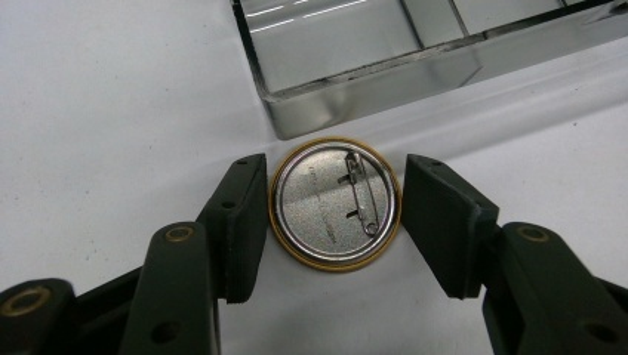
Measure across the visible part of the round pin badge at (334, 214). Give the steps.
True size ≈ 4.4 cm
Edge pixels: (334, 138), (334, 269)
Size in the image = 269 - 138 = 131 px
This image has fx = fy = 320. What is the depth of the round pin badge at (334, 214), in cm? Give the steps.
Distance from the camera = focal length * true size / size in the image = 320 * 4.4 / 131 = 10.7 cm
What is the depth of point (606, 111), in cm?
11.7
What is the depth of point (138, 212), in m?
0.110
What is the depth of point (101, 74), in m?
0.118
